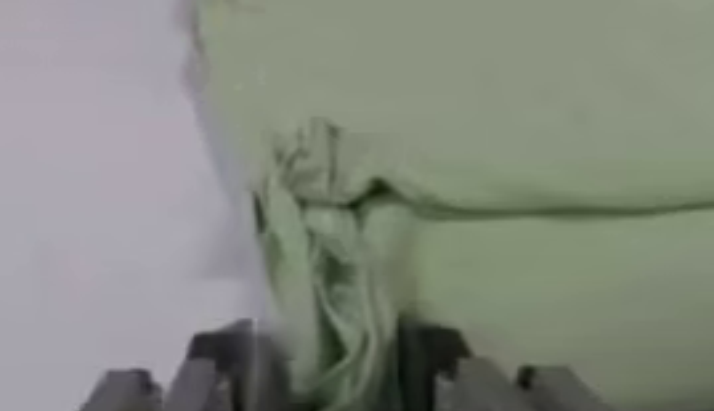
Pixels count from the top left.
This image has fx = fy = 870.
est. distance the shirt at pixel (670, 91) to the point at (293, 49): 6 in
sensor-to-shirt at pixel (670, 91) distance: 15 in
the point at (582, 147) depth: 13 in
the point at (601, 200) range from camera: 12 in
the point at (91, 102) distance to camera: 14 in
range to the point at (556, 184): 13 in
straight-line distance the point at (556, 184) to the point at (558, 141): 1 in
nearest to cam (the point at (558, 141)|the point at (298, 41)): the point at (558, 141)
